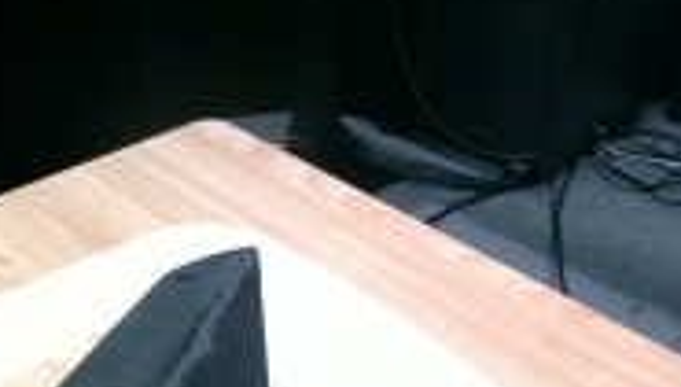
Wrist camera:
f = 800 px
What's the z-distance of the point at (465, 42) from the camera in feet? Format: JSON -> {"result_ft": 6.0}
depth check: the point at (646, 79) beyond the point at (487, 337)? Format: JSON -> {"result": true}
In terms of distance from the camera, by what margin does the point at (609, 68) exceed the point at (126, 108) in feet? Format: JSON -> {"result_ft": 1.0}
